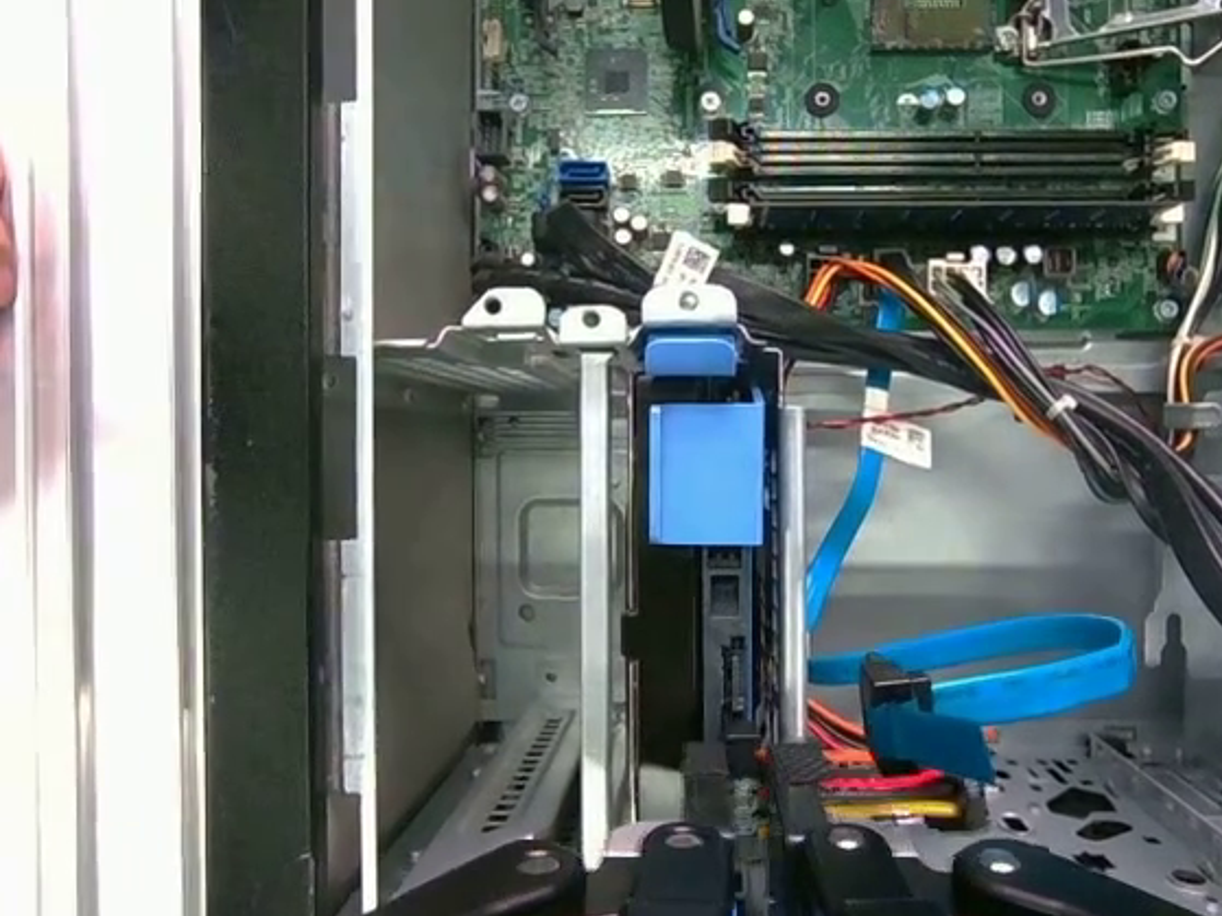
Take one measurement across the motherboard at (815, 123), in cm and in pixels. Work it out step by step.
Real span ≈ 24.4 cm
Edges: (477, 123), (1185, 123)
Apparent span = 1185 - 477 = 708 px
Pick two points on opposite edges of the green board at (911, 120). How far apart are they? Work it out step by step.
Real span ≈ 23.3 cm
Edges: (511, 118), (1182, 123)
Apparent span = sqrt((1182 - 511)^2 + (123 - 118)^2) = 671 px
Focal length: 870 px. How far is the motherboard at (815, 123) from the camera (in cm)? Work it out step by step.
Depth = focal length * real span / apparent span = 870 * 24.4 / 708 = 30.0 cm
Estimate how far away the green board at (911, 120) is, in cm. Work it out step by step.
Depth = focal length * real span / apparent span = 870 * 23.3 / 671 = 30.2 cm
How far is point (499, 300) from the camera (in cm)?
16.2
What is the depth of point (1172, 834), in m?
0.243
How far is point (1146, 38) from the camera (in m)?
0.294
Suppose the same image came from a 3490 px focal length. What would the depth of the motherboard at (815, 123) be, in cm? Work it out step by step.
Depth = focal length * real span / apparent span = 3490 * 24.4 / 708 = 120.3 cm
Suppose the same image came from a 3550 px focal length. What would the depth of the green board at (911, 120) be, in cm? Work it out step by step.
Depth = focal length * real span / apparent span = 3550 * 23.3 / 671 = 123.3 cm
